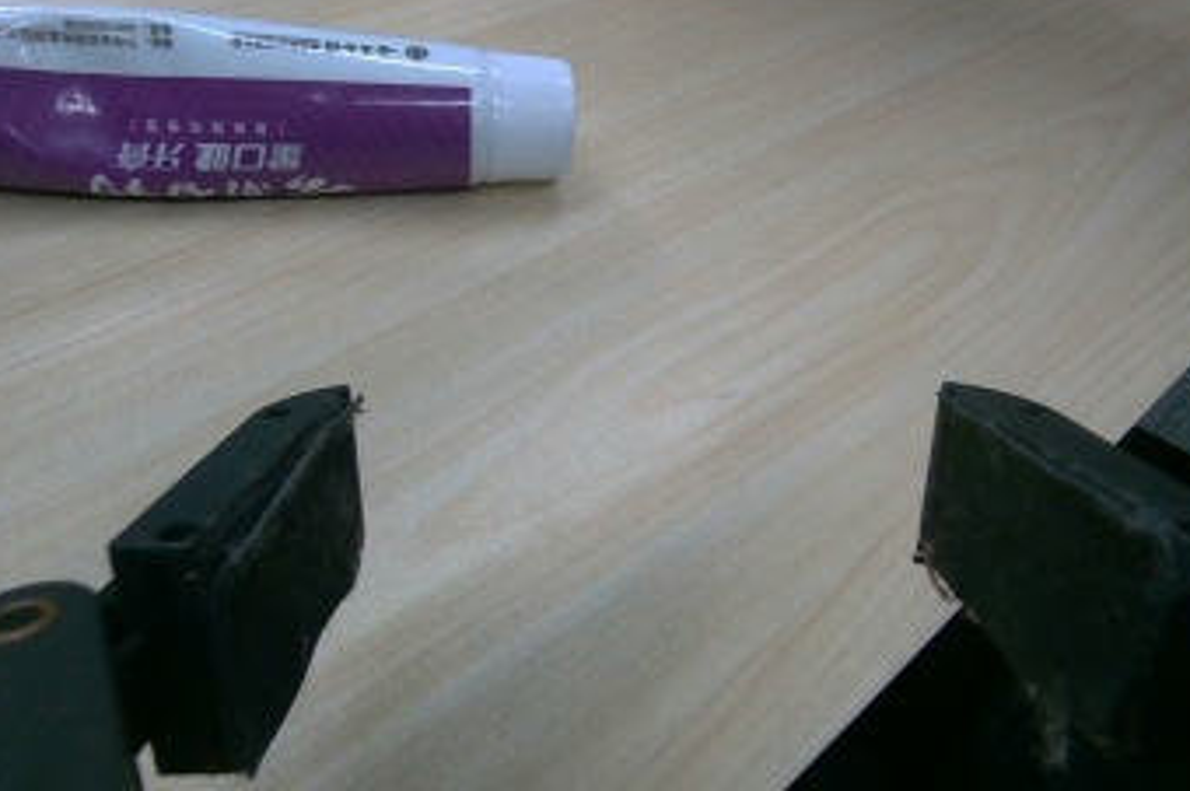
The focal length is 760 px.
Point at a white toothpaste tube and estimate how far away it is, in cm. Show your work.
Position in the image: (96, 99)
Edge pixels: (203, 195), (211, 20)
Size in the image = √((211 - 203)² + (195 - 20)²) = 175 px
Real size ≈ 3.5 cm
Depth = focal length × real size / size in the image = 760 × 3.5 / 175 = 15.2 cm
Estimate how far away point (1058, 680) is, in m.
0.071
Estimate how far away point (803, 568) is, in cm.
14.0
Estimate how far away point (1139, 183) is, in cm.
22.6
